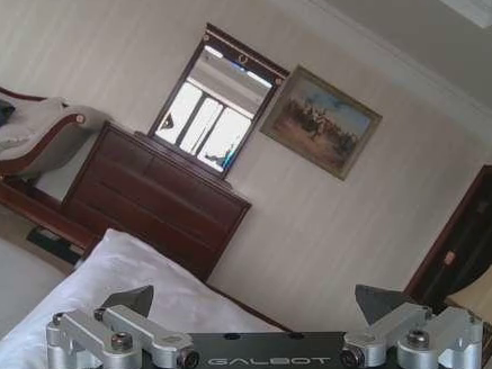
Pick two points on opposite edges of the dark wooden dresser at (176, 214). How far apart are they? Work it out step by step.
True span ≈ 113.0 cm
Edge pixels: (84, 164), (227, 242)
Apparent span = √((227 - 84)² + (242 - 164)²) = 163 px
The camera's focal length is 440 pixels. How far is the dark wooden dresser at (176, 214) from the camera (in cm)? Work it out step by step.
Depth = focal length · true span / apparent span = 440 · 113.0 / 163 = 305.0 cm
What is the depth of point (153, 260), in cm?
154.1
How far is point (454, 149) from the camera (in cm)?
365.8
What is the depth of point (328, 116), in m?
3.566
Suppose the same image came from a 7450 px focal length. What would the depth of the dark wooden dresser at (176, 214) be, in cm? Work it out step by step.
Depth = focal length · true span / apparent span = 7450 · 113.0 / 163 = 5164.7 cm
